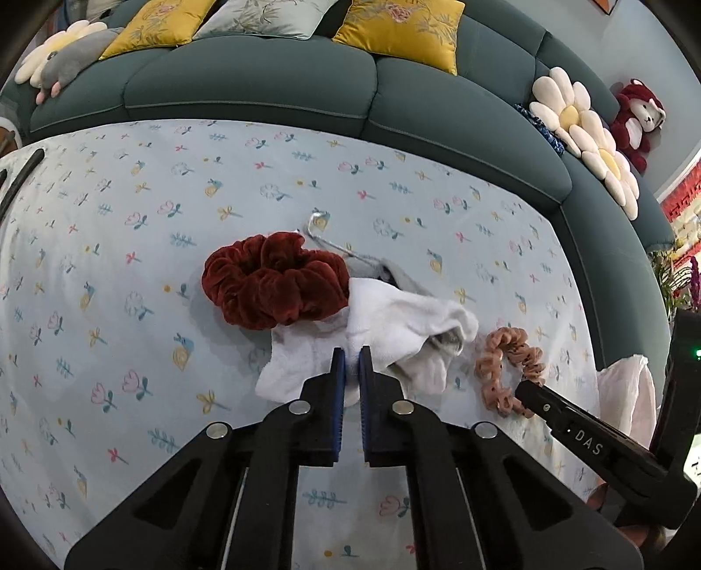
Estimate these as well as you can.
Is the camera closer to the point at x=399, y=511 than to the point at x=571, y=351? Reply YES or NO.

YES

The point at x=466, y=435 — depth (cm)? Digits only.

7

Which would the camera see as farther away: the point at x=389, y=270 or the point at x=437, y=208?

point at x=437, y=208

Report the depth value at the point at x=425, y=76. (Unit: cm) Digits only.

59

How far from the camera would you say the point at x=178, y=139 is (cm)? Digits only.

21

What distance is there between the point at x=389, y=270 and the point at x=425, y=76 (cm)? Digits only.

74

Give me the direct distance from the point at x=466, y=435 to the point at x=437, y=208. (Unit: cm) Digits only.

22

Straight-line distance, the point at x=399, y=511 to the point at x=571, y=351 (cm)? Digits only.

24

